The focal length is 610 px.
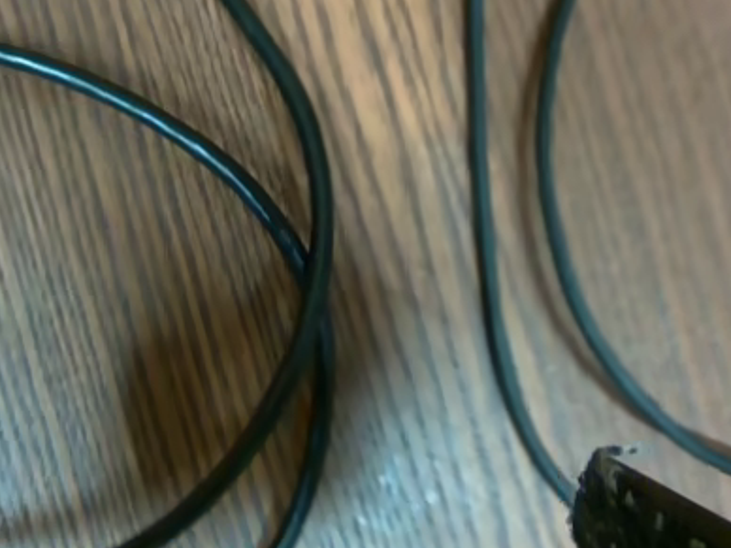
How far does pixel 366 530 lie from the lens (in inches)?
5.72

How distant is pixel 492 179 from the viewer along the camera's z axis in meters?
0.15

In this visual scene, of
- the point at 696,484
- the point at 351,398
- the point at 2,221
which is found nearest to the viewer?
the point at 2,221

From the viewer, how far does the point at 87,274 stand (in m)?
0.13

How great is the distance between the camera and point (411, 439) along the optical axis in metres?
0.15

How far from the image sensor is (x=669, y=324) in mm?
170

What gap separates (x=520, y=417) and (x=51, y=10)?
14.3cm

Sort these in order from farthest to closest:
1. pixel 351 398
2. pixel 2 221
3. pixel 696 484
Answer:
pixel 696 484, pixel 351 398, pixel 2 221

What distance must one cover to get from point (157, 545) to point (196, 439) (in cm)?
2.3

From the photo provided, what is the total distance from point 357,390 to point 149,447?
0.160ft

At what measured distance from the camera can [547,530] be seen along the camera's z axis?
16.0cm

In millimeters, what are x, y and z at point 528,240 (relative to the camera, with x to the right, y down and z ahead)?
(40, -8, 158)

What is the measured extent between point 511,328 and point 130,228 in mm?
94

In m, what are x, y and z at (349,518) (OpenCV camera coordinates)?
(-0.004, 0.057, 0.144)

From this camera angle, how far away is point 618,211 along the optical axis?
0.17 metres

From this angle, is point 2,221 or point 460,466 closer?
point 2,221

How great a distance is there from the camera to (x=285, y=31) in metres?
0.14

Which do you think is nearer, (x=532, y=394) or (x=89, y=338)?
(x=89, y=338)

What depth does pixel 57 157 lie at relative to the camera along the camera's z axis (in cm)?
12.4

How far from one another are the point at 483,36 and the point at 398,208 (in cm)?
4.7

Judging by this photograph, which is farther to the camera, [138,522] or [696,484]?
[696,484]

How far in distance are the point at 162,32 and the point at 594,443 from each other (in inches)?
5.69

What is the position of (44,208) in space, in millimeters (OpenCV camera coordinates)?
(-69, -14, 124)
